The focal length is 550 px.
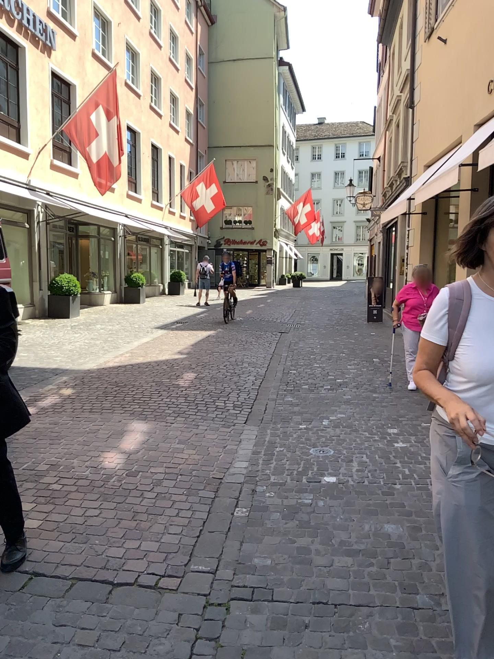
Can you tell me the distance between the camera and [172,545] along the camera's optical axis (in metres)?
2.98

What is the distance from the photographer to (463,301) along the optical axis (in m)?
1.77

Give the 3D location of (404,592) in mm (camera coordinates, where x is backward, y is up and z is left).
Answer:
(-2551, -1229, -725)

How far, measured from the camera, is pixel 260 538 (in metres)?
3.08

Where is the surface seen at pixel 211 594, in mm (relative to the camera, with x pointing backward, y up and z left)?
(-2561, -1245, 173)

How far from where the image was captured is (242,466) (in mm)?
4180

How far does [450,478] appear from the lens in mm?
1773

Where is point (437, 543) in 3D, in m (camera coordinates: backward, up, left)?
(-2.95, -1.16, -1.02)

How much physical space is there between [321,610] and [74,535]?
142cm

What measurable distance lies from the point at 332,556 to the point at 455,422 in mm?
1539

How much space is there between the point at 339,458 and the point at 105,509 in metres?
1.85

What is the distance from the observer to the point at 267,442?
15.4 ft

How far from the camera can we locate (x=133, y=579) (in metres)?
2.66

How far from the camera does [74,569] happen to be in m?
2.72

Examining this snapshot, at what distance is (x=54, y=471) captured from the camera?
3896 mm

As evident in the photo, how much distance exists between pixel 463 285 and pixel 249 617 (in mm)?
1683
